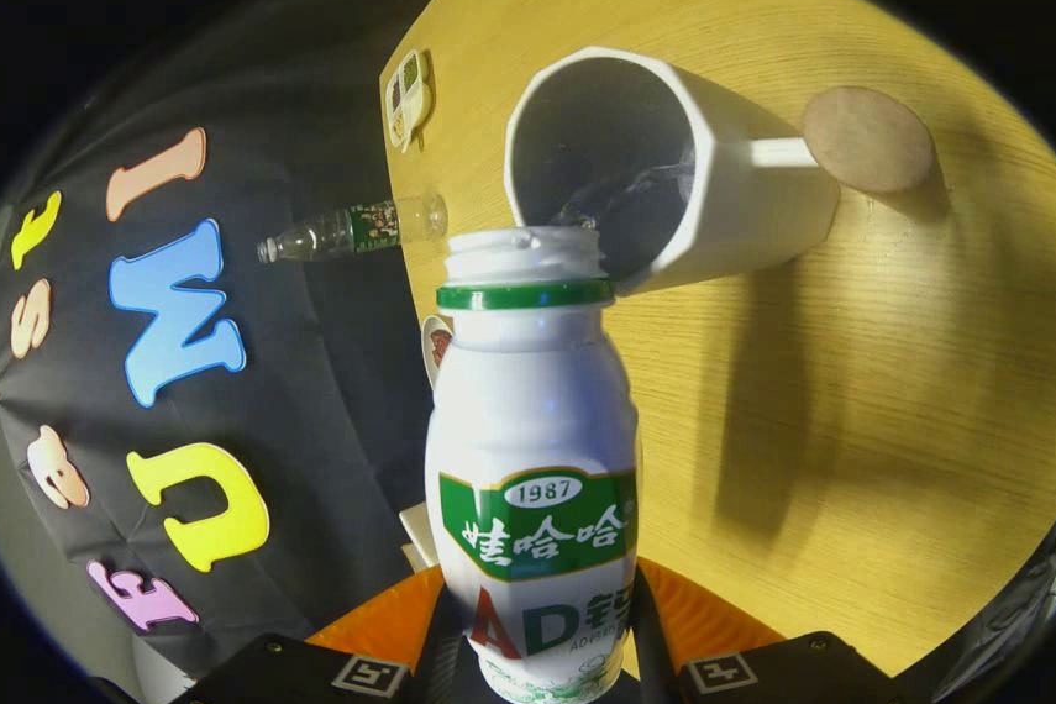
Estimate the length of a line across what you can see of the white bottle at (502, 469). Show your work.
Real size ≈ 5.0 cm
Endpoints: (425, 469), (636, 469)
Size in pixels = 636 - 425 = 211 px
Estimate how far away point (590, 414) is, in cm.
8.4
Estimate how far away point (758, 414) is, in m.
0.198
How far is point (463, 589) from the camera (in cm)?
9.7
